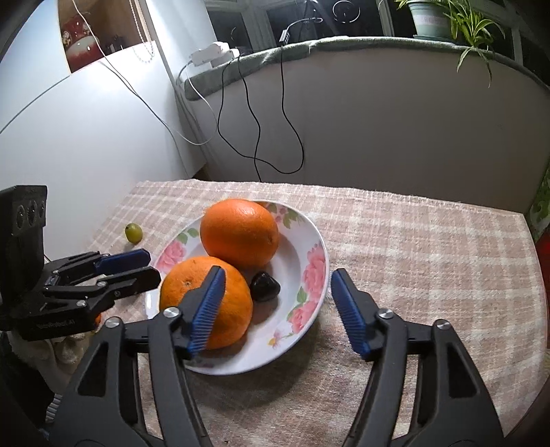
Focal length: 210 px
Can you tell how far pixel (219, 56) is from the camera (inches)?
Close to 17.9 inches.

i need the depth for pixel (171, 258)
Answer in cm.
Roughly 21.1 centimetres.

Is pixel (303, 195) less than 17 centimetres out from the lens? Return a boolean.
False

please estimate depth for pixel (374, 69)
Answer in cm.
It's 33.3 centimetres away.

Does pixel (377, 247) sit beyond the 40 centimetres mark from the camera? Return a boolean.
False

